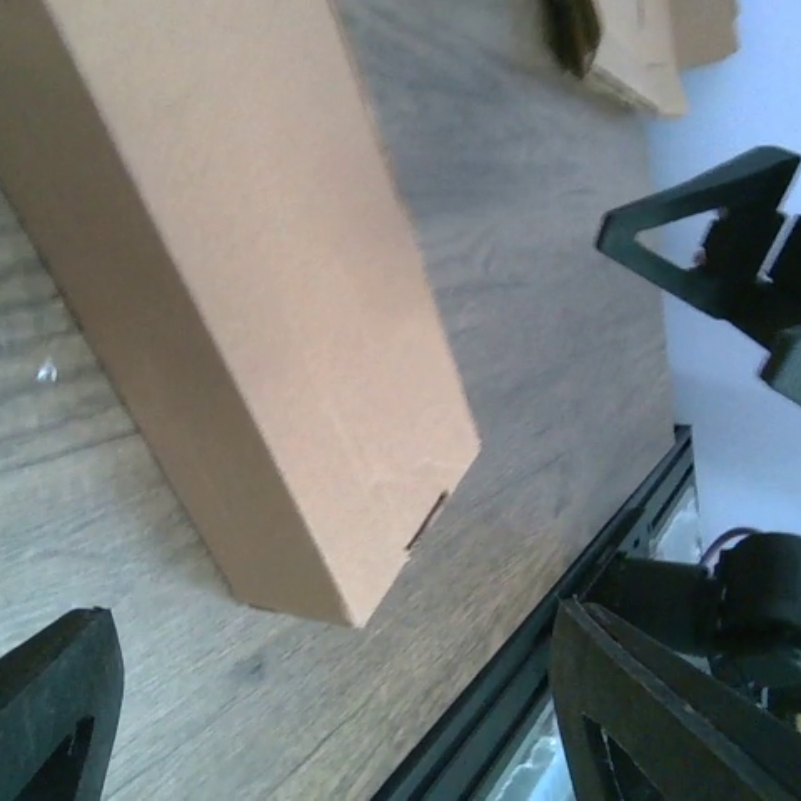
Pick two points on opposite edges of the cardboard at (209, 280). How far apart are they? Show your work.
Physical size ≈ 10.2 cm
Opposite edges: (93, 347), (389, 178)
Size in the image = √((389 - 93)² + (347 - 178)²) = 341 px
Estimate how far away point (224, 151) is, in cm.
15.4
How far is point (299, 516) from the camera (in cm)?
17.2
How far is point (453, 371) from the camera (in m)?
0.232
